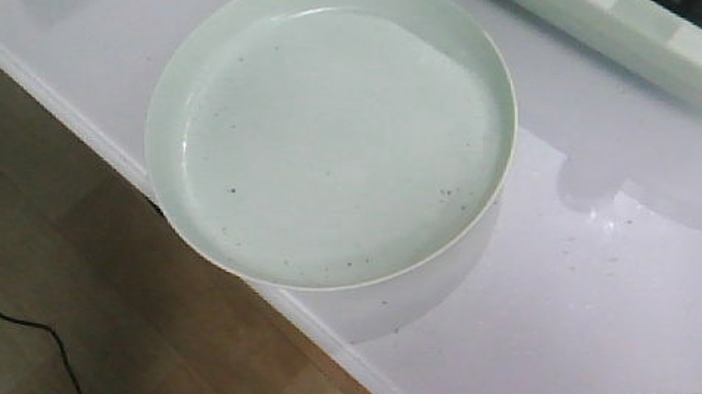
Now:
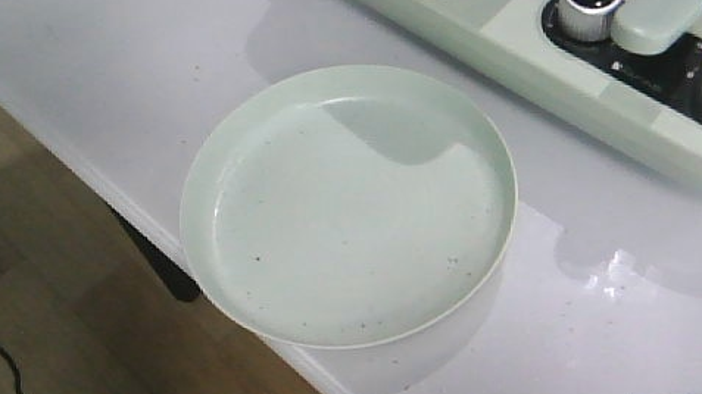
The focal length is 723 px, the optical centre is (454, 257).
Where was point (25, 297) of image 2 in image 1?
[5, 215]
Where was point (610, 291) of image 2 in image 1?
[615, 226]
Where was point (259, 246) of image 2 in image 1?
[235, 176]
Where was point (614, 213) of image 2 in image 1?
[622, 140]
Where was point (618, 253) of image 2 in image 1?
[626, 184]
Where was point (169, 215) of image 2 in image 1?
[136, 141]
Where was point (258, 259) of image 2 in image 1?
[234, 191]
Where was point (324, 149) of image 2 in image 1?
[304, 67]
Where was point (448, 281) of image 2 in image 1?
[441, 216]
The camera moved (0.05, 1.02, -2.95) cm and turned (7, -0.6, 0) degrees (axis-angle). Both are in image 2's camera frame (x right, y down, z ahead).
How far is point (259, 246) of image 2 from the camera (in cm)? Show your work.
In image 1: (235, 176)
Lens distortion: small
Without the rotation = (235, 176) rotated by (-7, 0.6, 0) degrees = (245, 265)
Shift in y = 265 - 246 = 19 px
Pixels from centre = 265 - 257 = 8 px
Depth = (focal length * move down - pixels from centre * move ahead) / shift = (723 * 1.02 - 8 * (-2.95)) / 19 = (737.46 - (-23.6)) / 19 = 761.06 / 19 = 40.1 cm
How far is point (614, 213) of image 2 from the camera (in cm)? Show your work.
In image 1: (622, 140)
Lens distortion: small
Without the rotation = (622, 140) rotated by (-7, 0.6, 0) degrees = (628, 229)
Shift in y = 229 - 213 = 16 px
Pixels from centre = 229 - 257 = -28 px
Depth = (focal length * move down - pixels from centre * move ahead) / shift = (723 * 1.02 - (-28) * (-2.95)) / 16 = (737.46 - 82.6) / 16 = 654.86 / 16 = 40.9 cm
